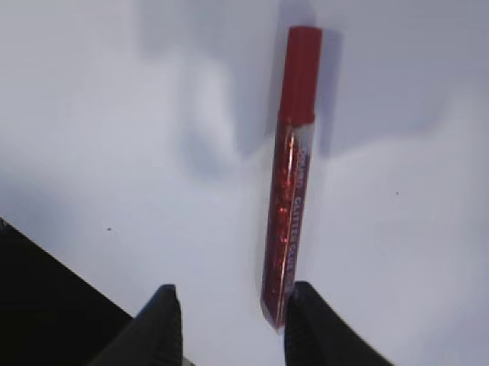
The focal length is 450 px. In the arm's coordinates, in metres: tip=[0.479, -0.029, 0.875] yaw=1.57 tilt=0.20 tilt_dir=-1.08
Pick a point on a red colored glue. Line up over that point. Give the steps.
Red colored glue: pixel (288, 182)
Where the gripper would land: (260, 166)
Error right in the image ≈ 0.012 m
Error up in the image ≈ 0.000 m
Image right, in the arm's axes = (cos(yaw), sin(yaw)) = (cos(1.57), sin(1.57)) = (0.001, 1.000)
Image up, in the arm's axes = (-sin(yaw), cos(yaw)) = (-1.000, 0.001)
Move = error right × image right + error up × image up = 0.012 × (0.001, 1.000) + 0.000 × (-1.000, 0.001) = (0.000, 0.012) m
New position = tip + move = (0.479, -0.029) + (0.000, 0.012) = (0.479, -0.017) m
Distance to move = √(0.000² + 0.012²) = 0.012 m
Lined up already (within 0.02 m)? 0.012 < 0.02, so yes
